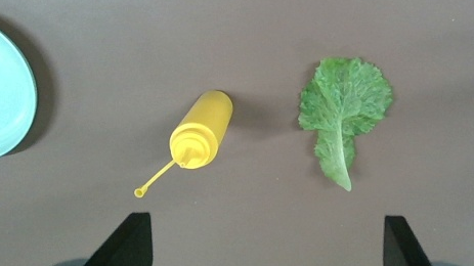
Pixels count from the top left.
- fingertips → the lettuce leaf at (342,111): 35.1 cm
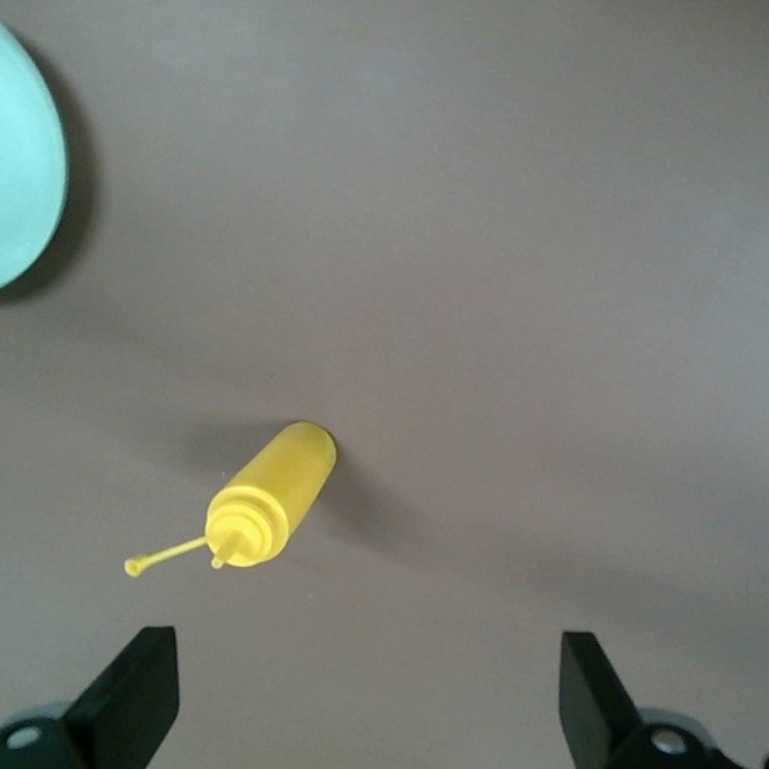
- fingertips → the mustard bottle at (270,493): 21.1 cm
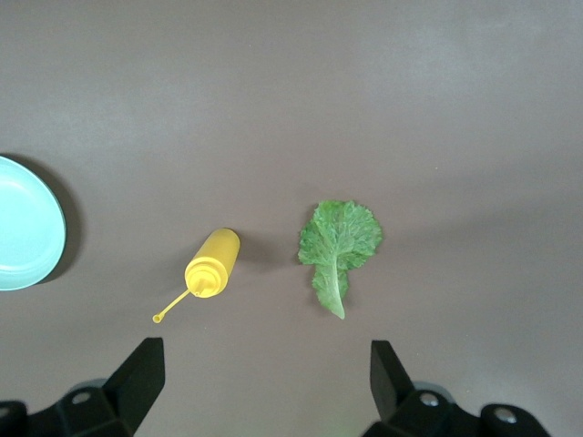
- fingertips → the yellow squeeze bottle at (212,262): 23.3 cm
